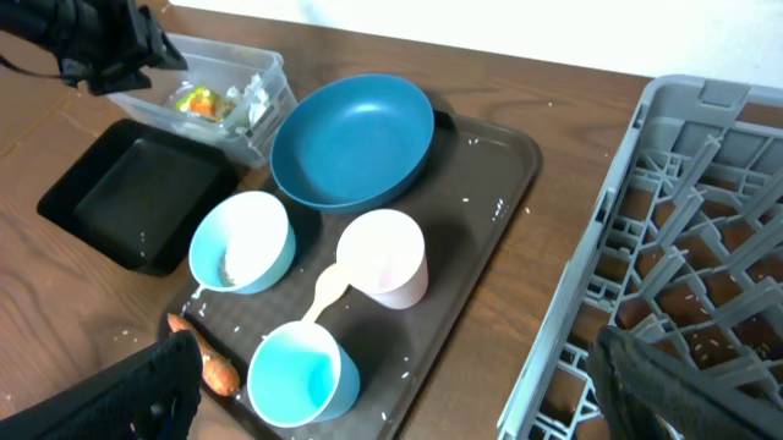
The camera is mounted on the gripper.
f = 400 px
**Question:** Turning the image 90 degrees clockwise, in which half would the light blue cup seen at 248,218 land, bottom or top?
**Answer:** Top

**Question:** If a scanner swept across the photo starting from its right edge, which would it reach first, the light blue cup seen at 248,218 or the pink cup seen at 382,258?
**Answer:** The pink cup

